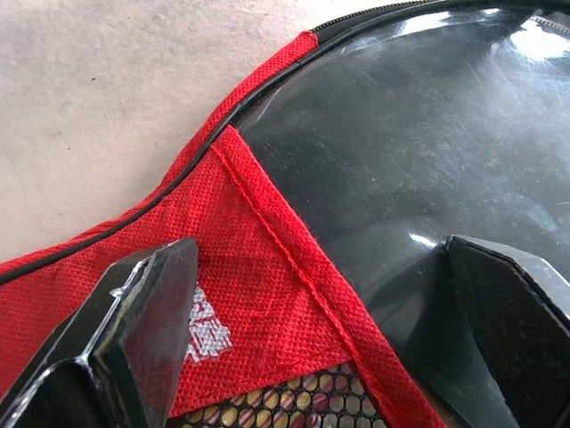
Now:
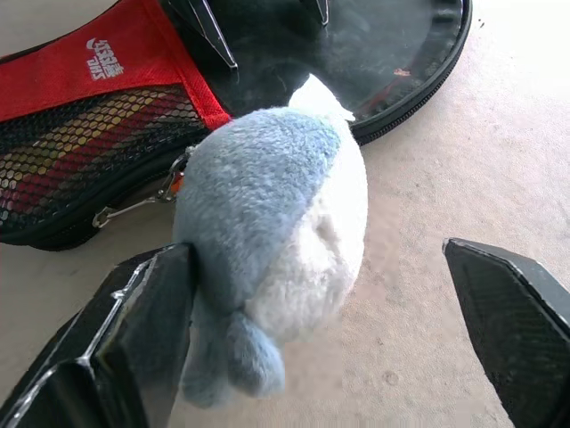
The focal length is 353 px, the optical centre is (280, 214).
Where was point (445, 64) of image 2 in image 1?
out of view
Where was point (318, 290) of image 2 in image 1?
out of view
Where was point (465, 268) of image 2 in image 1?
on the gripper
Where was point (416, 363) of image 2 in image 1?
out of view
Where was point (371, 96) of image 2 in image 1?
out of view
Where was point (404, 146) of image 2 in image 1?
out of view
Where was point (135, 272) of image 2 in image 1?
on the gripper
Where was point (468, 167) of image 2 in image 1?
out of view
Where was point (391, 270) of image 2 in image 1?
out of view
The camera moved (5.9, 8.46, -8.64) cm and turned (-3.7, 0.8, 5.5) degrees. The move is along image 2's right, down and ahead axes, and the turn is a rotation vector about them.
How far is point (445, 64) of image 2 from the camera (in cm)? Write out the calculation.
In image 1: out of view, so can't triangulate
Estimated depth: about 16.4 cm
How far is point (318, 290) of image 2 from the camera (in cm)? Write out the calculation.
In image 1: out of view, so can't triangulate
Estimated depth: about 9.0 cm
